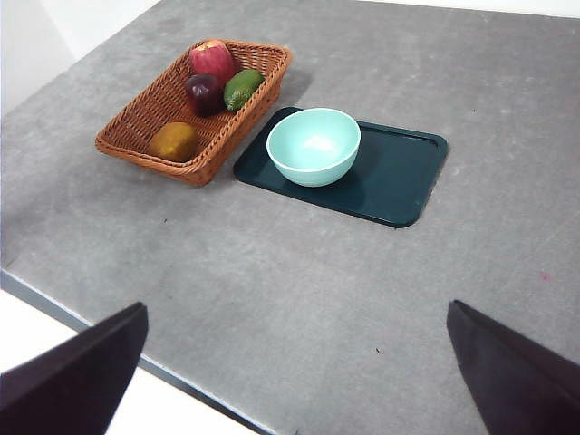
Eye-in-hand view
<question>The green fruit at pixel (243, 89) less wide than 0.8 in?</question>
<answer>No.</answer>
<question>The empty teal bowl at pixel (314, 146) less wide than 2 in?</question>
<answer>No.</answer>
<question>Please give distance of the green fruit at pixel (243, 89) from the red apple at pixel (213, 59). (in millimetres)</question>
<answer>85 mm.</answer>
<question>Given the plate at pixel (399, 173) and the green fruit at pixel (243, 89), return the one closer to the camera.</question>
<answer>The plate.</answer>
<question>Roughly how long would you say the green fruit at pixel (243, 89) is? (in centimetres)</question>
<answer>7.5 cm.</answer>
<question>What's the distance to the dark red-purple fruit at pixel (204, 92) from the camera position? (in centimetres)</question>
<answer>62.2 cm.</answer>
